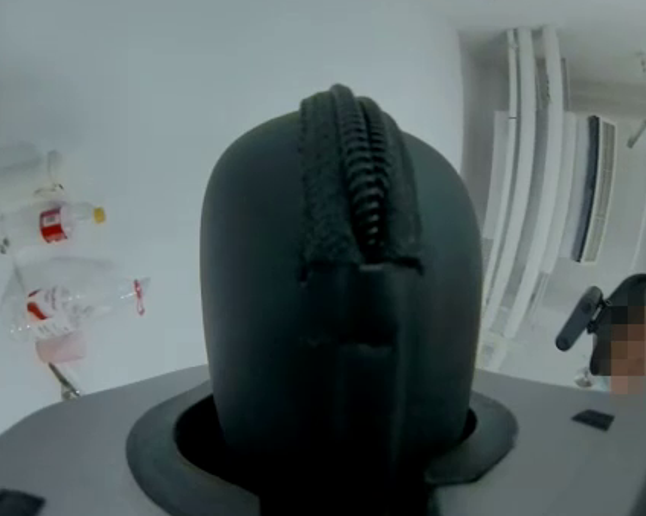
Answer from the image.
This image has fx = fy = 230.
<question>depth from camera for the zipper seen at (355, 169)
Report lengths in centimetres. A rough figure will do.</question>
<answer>5 cm.</answer>
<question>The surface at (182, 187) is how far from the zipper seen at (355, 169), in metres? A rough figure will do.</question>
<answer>0.50 m.</answer>
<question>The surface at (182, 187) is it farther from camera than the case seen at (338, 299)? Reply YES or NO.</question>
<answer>YES.</answer>
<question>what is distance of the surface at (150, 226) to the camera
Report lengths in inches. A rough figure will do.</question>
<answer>16 in.</answer>
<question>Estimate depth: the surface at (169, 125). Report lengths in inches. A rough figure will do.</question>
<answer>15 in.</answer>
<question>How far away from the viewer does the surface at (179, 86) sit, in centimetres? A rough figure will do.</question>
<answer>35 cm.</answer>
